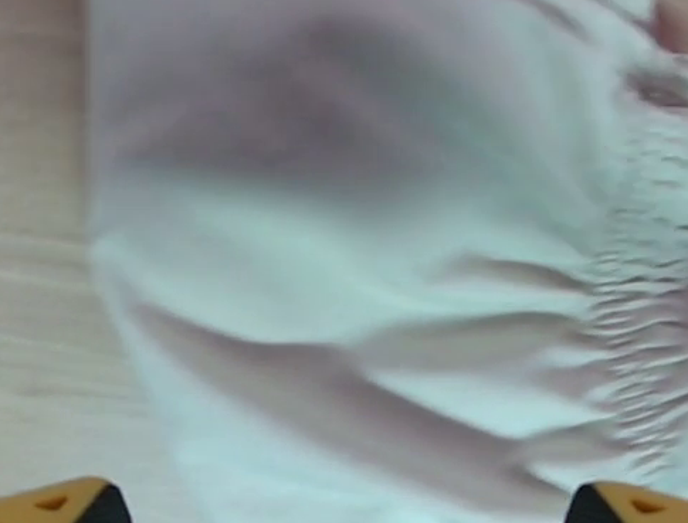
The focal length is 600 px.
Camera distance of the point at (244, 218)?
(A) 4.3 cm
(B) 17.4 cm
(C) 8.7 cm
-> B
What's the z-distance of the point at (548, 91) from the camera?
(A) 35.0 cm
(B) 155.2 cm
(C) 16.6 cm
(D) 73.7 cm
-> C
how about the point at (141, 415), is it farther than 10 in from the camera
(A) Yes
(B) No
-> B
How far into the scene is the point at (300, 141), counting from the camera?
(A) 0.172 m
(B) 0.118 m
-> A
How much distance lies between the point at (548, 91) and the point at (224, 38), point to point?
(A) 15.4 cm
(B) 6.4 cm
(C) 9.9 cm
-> C
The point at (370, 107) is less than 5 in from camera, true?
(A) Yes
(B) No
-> B
